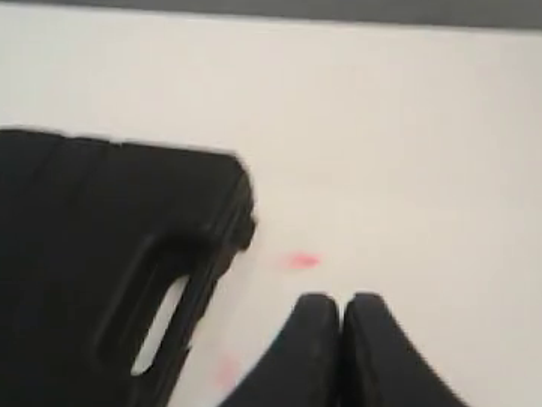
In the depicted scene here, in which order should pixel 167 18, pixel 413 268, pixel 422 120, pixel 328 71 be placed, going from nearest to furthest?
pixel 413 268 < pixel 422 120 < pixel 328 71 < pixel 167 18

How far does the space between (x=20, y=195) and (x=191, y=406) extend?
201mm

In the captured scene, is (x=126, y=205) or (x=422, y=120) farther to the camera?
(x=422, y=120)

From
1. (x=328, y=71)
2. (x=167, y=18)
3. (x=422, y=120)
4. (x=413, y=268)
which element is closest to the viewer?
(x=413, y=268)

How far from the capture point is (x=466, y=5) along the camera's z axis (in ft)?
3.313

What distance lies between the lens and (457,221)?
556 millimetres

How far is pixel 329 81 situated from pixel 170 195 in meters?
0.214

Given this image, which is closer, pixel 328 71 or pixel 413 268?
pixel 413 268

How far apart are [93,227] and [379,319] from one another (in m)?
0.451

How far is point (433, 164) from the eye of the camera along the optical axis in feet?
1.956

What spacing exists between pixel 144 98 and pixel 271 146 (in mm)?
142

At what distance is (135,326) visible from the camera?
0.501 metres

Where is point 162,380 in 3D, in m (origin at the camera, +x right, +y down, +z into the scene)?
(-0.067, 0.111, 0.477)

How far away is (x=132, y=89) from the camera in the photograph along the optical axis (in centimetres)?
71.2

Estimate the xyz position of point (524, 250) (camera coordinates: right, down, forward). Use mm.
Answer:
(185, 34, 531)

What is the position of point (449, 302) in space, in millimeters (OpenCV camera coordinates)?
(125, 70, 514)

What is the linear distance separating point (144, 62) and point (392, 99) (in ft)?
0.820

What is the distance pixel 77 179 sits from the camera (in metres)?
0.566

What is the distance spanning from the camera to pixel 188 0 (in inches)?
44.40

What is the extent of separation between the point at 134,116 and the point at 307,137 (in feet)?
0.541

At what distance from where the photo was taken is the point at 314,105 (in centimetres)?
66.0

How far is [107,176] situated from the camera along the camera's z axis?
0.563 m

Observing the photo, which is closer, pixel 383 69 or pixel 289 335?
pixel 289 335
